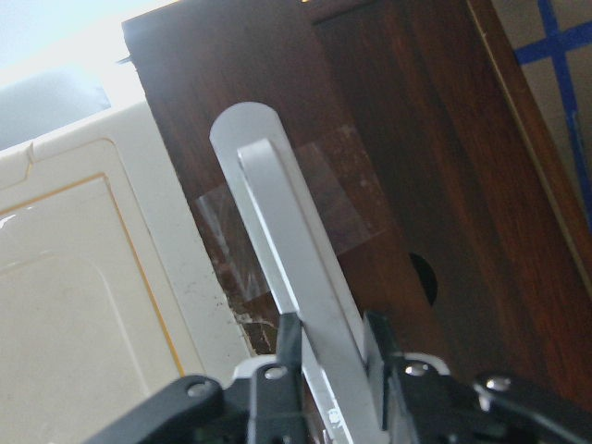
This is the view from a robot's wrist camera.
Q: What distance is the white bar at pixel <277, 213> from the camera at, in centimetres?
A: about 15.2 centimetres
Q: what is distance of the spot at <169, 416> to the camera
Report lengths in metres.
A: about 0.092 metres
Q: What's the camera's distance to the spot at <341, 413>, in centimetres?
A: about 14.7 centimetres
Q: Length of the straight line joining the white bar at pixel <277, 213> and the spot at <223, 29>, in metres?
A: about 0.089 metres
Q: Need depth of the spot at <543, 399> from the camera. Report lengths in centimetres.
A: about 9.7 centimetres
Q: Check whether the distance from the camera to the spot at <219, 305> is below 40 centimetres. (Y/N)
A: Y
